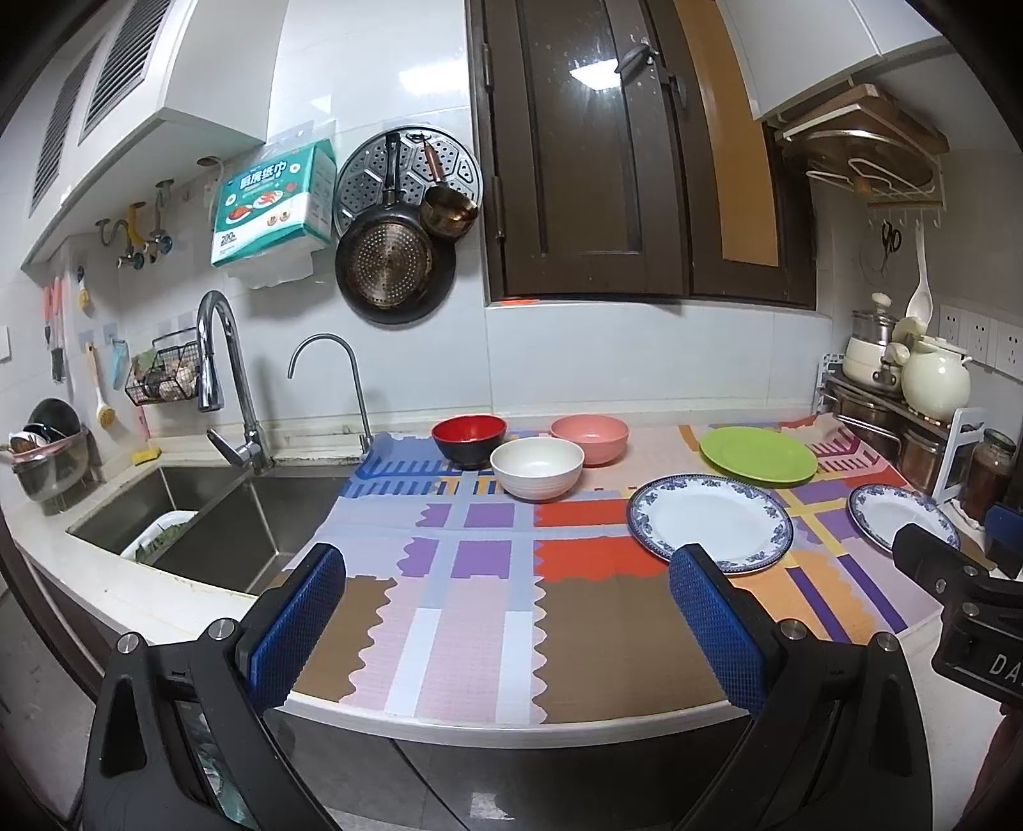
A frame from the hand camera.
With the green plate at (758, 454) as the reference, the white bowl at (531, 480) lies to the left in the picture.
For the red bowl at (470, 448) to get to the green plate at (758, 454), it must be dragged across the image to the right.
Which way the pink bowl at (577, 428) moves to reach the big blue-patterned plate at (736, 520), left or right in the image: right.
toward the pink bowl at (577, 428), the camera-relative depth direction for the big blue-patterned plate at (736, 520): farther
